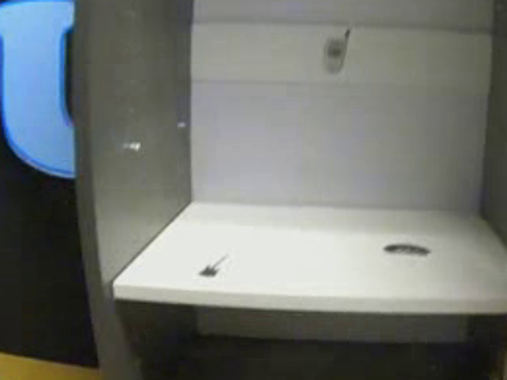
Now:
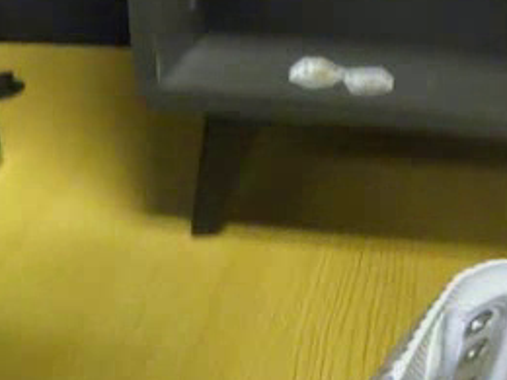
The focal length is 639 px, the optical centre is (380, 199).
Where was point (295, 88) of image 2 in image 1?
out of view
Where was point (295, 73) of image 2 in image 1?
out of view
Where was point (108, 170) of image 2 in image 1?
out of view
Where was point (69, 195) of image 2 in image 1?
out of view
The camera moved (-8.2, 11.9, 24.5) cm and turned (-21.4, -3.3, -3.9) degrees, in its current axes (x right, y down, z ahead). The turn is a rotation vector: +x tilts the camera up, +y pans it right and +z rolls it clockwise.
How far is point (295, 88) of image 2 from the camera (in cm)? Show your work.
In image 1: out of view, so can't triangulate
Depth ≈ 32.1 cm
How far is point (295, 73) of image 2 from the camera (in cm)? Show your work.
In image 1: out of view, so can't triangulate
Depth ≈ 33.7 cm
